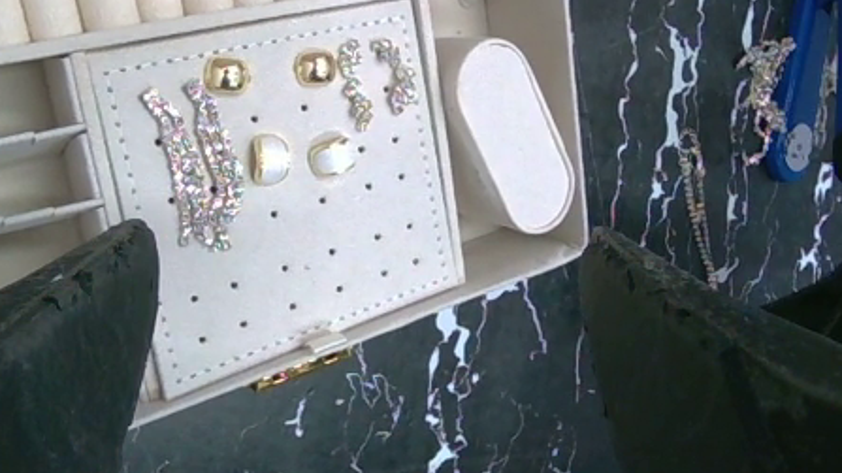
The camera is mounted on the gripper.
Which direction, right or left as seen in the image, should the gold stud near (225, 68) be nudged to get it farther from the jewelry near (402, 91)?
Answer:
left
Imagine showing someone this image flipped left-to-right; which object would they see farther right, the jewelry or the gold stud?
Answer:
the gold stud
